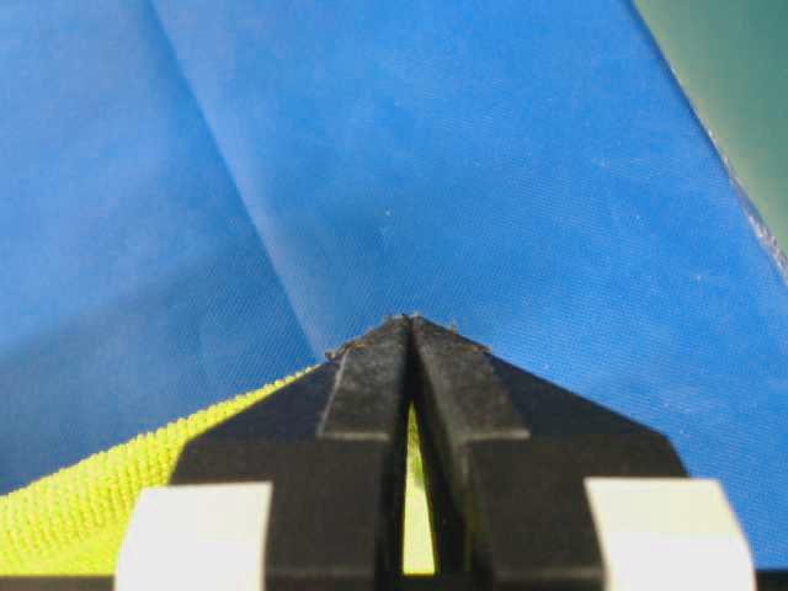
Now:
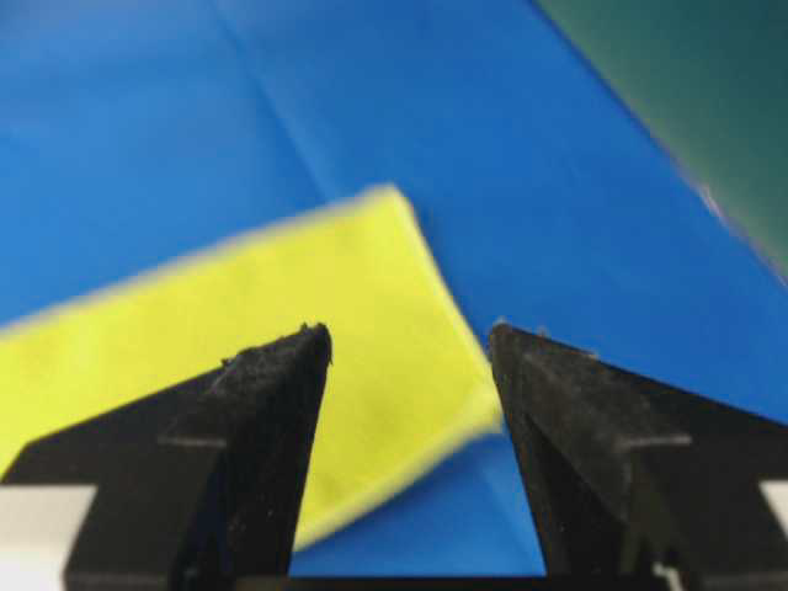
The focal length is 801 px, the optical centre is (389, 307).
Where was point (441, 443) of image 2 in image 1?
out of view
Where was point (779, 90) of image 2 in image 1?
out of view
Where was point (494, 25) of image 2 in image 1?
out of view
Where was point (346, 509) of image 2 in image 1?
out of view
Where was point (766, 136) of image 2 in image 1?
out of view
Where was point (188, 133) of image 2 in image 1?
[60, 134]
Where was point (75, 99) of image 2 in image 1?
out of view
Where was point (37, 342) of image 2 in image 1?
out of view
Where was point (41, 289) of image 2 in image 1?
out of view
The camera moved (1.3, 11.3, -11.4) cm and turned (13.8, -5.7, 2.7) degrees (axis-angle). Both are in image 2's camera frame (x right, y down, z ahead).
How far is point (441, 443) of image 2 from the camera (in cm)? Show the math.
Match in image 1: out of view, so can't triangulate
Estimated depth ≈ 33.5 cm
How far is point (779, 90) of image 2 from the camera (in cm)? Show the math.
Match in image 1: out of view, so can't triangulate
Estimated depth ≈ 44.7 cm
